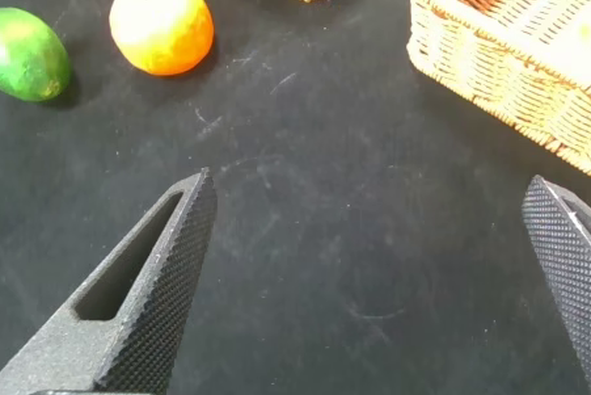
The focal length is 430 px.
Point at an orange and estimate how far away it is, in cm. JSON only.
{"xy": [161, 19], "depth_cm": 30.2}
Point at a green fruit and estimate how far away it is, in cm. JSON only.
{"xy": [13, 45], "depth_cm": 31.5}
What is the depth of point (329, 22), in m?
0.334
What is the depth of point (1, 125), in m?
0.357
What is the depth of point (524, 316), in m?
0.232
